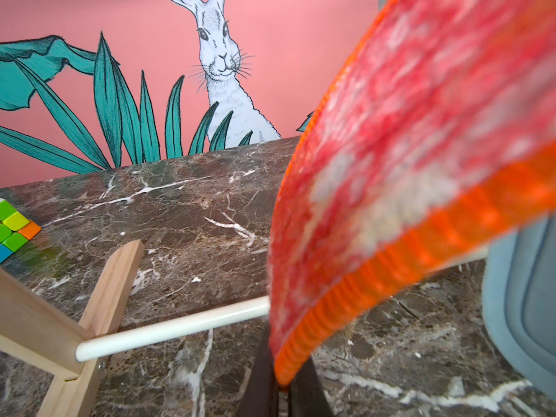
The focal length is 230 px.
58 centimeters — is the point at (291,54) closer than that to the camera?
yes
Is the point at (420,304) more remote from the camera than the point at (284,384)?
yes
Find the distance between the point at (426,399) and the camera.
15.0 centimeters or so.
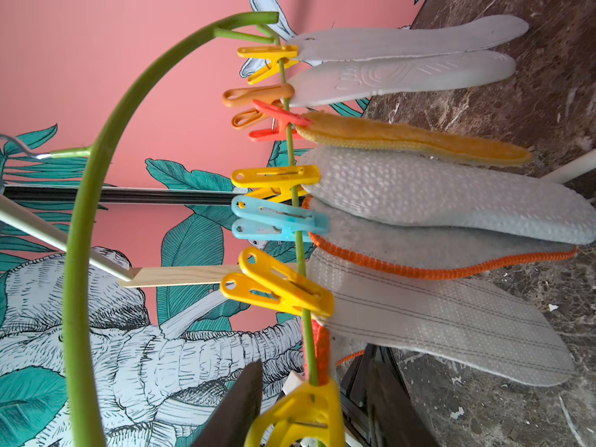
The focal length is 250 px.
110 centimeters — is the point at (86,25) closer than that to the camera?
yes
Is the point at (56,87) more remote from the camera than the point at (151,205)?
no
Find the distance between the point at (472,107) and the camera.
32.1 centimeters or so.
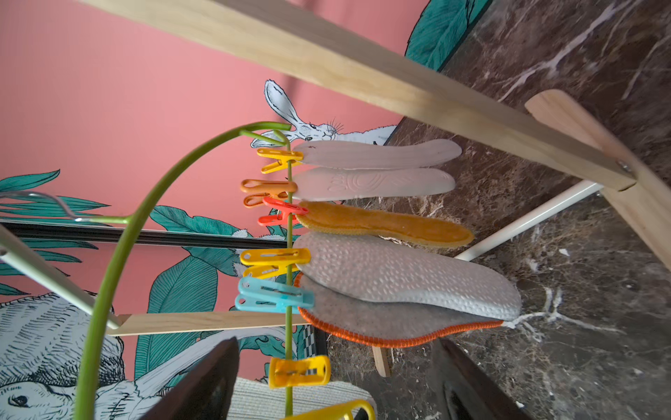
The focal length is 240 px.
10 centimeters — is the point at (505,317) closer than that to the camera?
no
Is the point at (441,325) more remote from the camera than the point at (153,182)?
no
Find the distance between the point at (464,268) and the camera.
23.9 centimeters or so.
